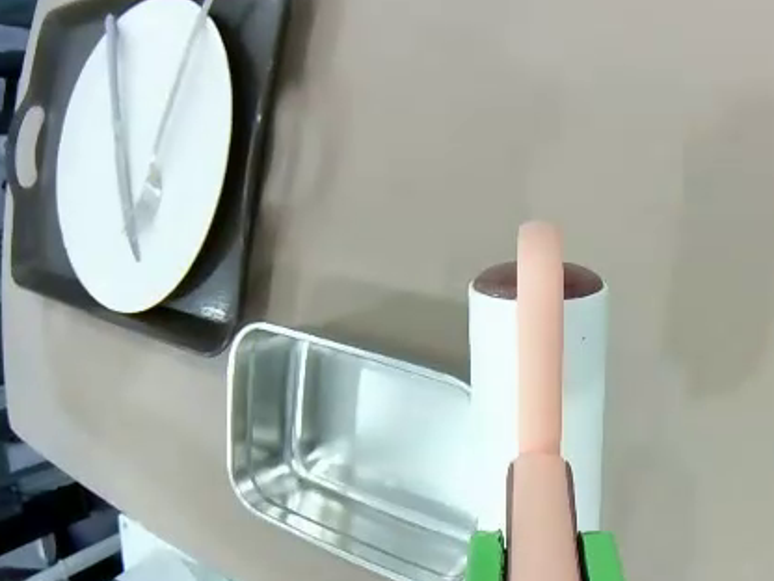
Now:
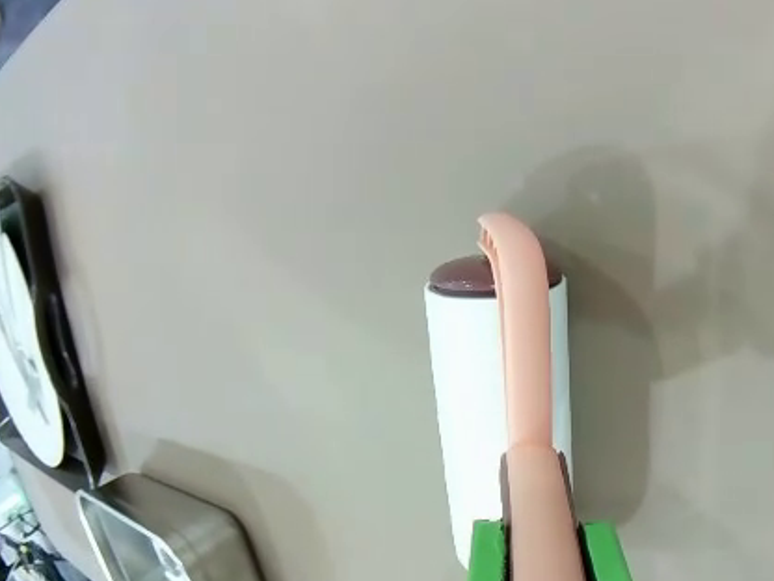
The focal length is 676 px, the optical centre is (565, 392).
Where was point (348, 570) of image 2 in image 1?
[671, 449]
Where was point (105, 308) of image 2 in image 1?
[375, 125]
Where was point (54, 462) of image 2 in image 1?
[136, 308]
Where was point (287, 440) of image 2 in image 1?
[663, 300]
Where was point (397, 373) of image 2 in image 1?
out of view
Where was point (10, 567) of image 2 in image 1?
out of view
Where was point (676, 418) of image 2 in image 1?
out of view
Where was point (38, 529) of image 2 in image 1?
out of view
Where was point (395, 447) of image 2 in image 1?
out of view
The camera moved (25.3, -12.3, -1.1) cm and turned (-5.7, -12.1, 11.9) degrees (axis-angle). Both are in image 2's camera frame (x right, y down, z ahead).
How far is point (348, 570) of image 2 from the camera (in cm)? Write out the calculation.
Same point in image 1: (671, 449)
Lens distortion: too large to triangulate
Depth ≈ 35.4 cm
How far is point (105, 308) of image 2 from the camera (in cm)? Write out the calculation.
Same point in image 1: (375, 125)
Lens distortion: too large to triangulate
Depth ≈ 39.8 cm
